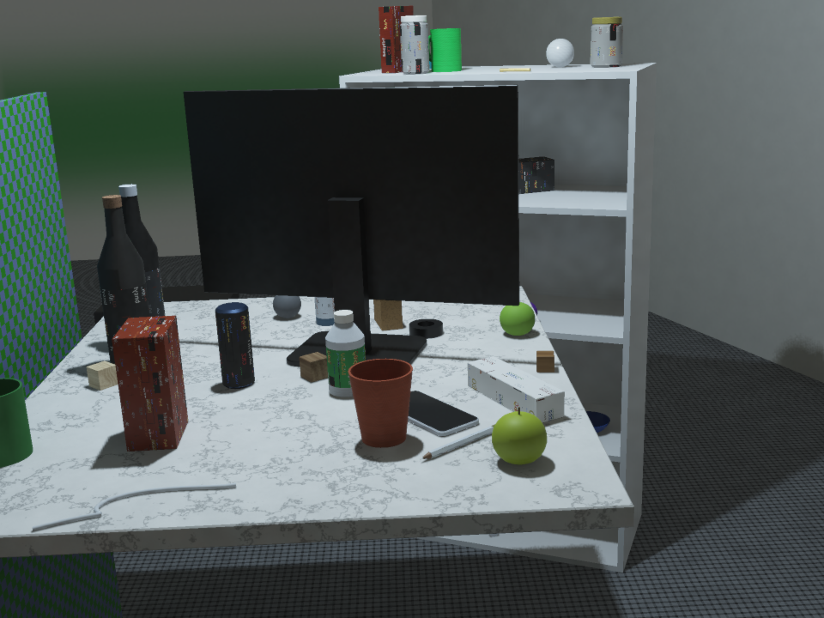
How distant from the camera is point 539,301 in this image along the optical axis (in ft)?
8.42

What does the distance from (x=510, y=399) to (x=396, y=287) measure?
1.068 ft

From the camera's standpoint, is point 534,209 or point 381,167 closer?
point 381,167

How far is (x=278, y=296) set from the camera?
1.91 metres

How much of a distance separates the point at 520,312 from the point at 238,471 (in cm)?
66.1

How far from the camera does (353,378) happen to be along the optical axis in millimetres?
1314

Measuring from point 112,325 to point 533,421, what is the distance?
777mm

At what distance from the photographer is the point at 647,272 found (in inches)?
97.07

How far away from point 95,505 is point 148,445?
6.22 inches

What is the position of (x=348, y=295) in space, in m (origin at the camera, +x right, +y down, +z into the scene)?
(-0.108, -0.023, 1.656)

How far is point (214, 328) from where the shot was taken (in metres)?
1.89

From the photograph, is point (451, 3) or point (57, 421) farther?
point (451, 3)

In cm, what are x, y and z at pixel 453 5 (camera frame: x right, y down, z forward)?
(25.1, -182.7, 582.7)

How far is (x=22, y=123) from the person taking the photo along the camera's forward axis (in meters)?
1.83

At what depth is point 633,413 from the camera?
2.40 meters

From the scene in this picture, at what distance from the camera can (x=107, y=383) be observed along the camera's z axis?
1.60 m

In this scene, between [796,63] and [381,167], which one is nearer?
[381,167]
